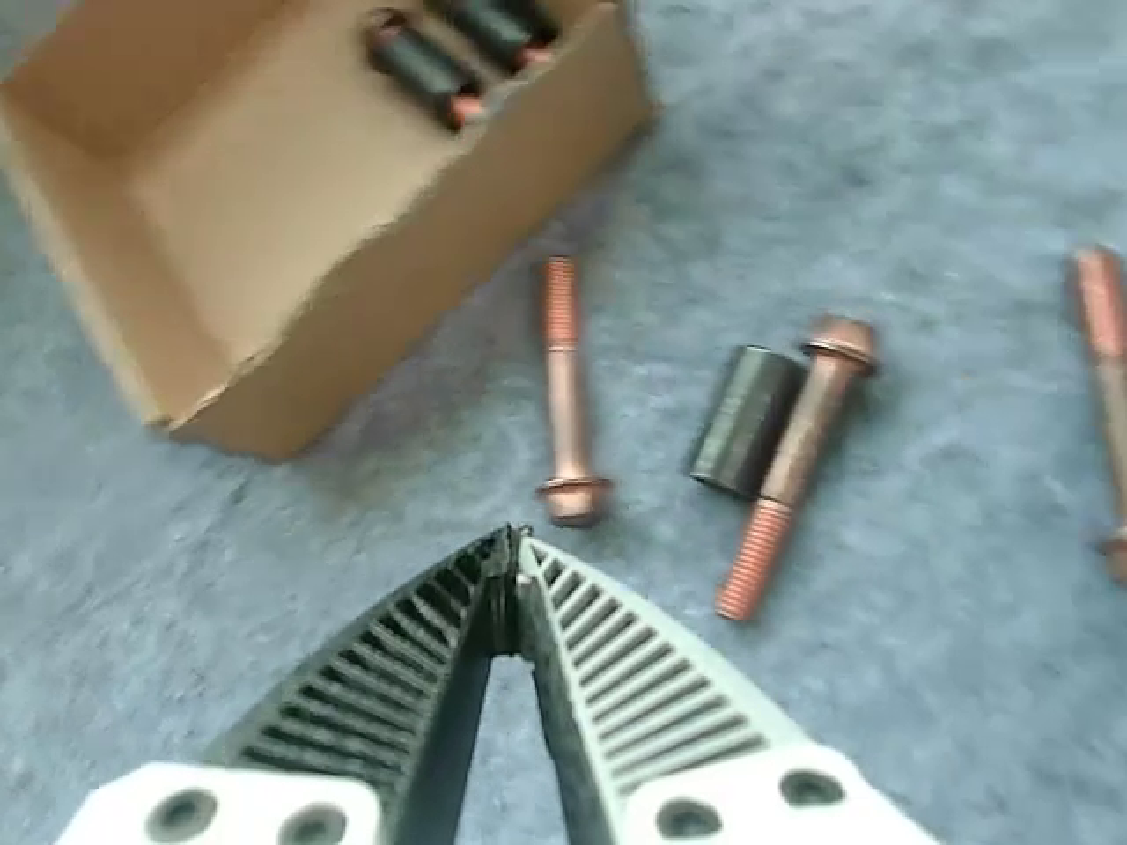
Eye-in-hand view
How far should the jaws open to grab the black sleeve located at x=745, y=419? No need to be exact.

17 mm

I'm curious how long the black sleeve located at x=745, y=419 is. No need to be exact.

34 mm

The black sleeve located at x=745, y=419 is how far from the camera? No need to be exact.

183 mm

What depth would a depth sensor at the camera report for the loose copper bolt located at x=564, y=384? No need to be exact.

204 mm

